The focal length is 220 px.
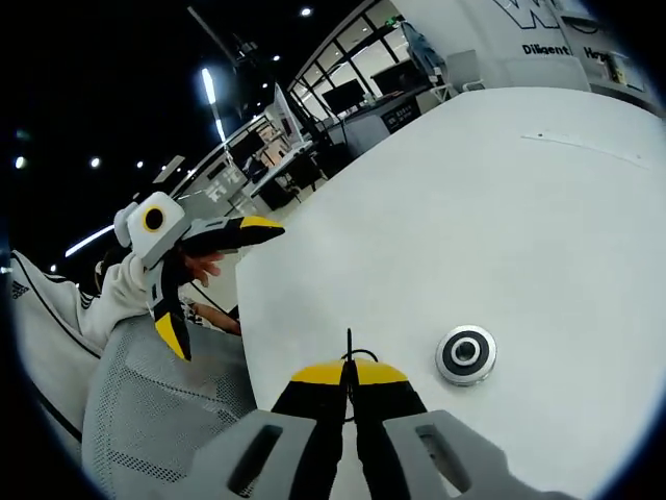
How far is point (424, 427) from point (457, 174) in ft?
1.072

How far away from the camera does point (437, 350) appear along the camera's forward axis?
127mm

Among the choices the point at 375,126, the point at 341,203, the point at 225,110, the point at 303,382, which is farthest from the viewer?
the point at 225,110

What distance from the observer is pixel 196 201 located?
4.735m

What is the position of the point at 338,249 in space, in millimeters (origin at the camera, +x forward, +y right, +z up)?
(315, -7, 9)

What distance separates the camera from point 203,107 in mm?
2822

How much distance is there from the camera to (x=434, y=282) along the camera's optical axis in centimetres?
18.6

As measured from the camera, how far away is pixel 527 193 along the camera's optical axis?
0.181 meters

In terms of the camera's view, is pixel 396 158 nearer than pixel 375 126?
Yes

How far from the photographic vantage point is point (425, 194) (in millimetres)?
293

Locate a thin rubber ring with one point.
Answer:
(349, 345)

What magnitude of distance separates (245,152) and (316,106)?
2546 mm

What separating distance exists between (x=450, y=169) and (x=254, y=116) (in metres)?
6.160

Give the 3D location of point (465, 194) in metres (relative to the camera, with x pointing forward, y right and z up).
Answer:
(0.243, 0.156, 0.079)

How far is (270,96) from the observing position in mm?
4190

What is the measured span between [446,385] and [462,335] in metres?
0.037

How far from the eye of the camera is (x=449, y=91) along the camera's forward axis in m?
1.573
